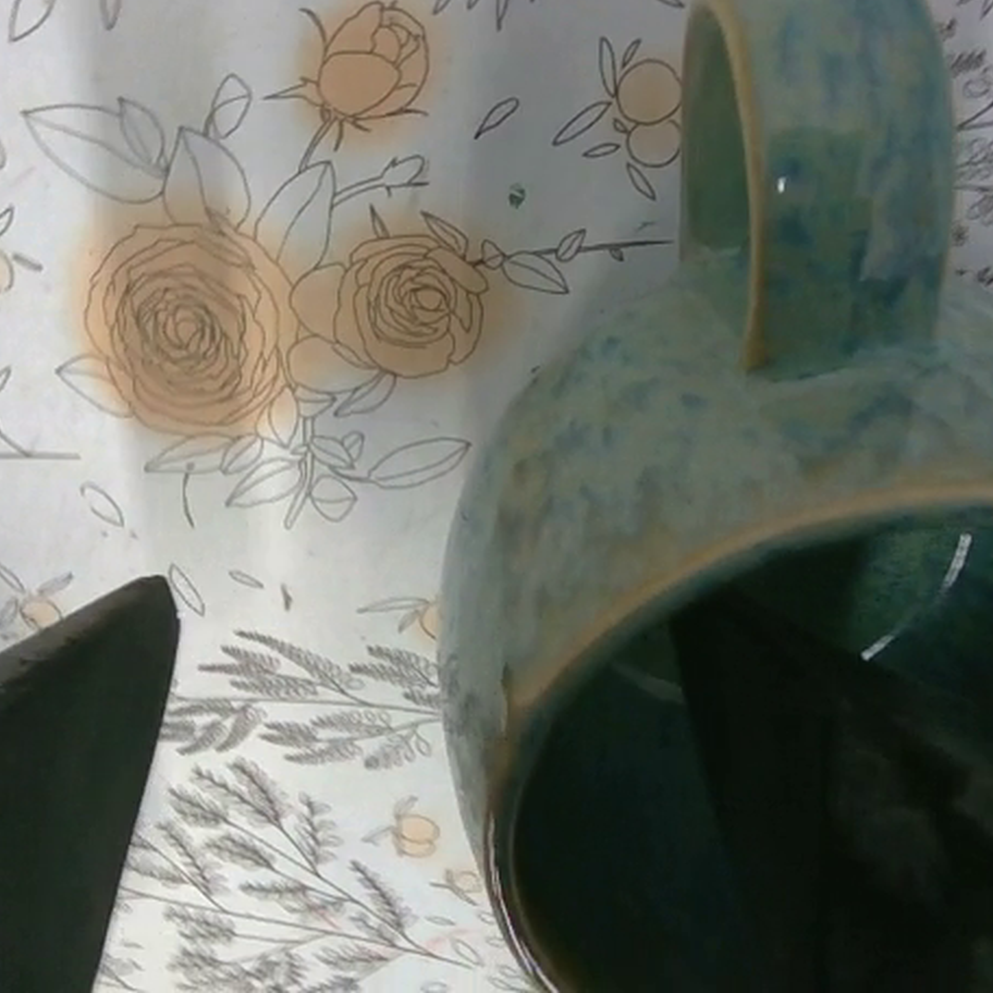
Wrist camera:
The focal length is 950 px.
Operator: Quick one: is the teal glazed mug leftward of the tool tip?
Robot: No
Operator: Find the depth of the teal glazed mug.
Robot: About 90 mm
